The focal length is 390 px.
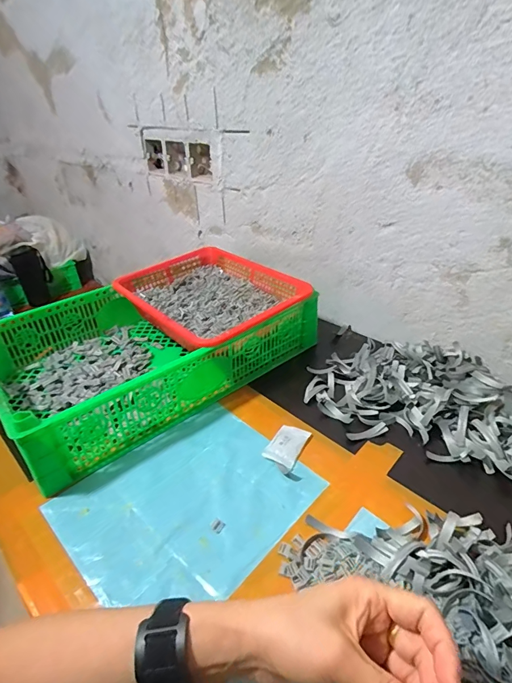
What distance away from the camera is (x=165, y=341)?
69.8 centimetres

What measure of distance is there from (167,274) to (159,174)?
1.206 feet

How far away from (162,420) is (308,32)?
0.593m

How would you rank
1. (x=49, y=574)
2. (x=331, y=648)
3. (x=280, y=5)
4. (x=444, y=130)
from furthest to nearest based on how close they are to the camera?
1. (x=280, y=5)
2. (x=444, y=130)
3. (x=49, y=574)
4. (x=331, y=648)

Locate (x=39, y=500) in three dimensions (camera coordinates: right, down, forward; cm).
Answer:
(-24.3, 17.9, 44.1)

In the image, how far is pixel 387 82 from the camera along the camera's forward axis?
522 millimetres

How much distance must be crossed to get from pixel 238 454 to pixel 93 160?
1.044 metres

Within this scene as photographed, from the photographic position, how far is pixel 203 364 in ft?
1.763

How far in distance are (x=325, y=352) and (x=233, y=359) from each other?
19.4 cm

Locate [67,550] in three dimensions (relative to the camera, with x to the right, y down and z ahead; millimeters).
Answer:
(-187, 207, 388)

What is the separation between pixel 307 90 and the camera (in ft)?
2.000

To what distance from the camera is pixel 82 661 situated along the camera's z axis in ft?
0.882

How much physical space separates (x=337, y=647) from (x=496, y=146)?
0.537 meters

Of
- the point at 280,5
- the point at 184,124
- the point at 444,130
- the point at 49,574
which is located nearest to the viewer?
the point at 49,574

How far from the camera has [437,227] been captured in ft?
1.830

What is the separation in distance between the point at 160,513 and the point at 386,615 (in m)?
0.252

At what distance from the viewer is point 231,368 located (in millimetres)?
581

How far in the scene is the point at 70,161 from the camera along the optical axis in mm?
1274

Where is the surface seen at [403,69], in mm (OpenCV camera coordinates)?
(190, -352, 507)

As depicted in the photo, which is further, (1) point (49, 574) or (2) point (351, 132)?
(2) point (351, 132)

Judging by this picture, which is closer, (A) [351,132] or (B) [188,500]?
(B) [188,500]

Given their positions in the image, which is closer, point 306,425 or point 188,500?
point 188,500

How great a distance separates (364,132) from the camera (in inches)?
22.62
